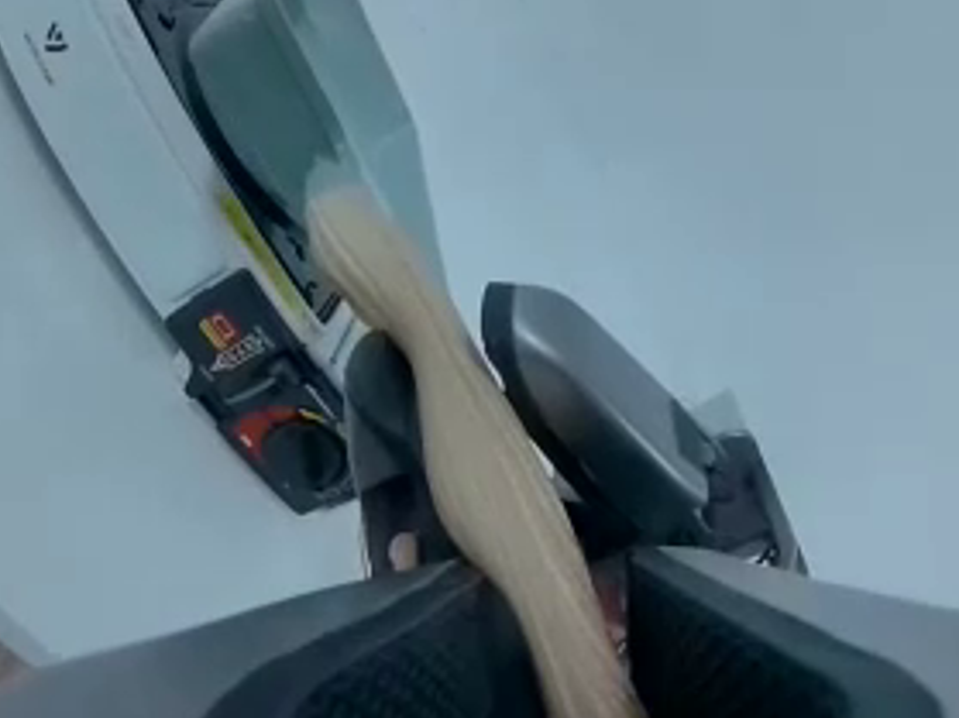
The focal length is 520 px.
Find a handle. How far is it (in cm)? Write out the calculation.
Pixel: (500, 506)
Edge pixels: (441, 514), (541, 470)
Apparent span = √((541 − 441)² + (514 − 470)²) = 109 px
Actual span ≈ 2.3 cm
Depth = focal length × actual span / apparent span = 520 × 2.3 / 109 = 11.0 cm
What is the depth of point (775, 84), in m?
0.697
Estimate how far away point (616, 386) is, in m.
0.118
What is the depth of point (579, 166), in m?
0.711
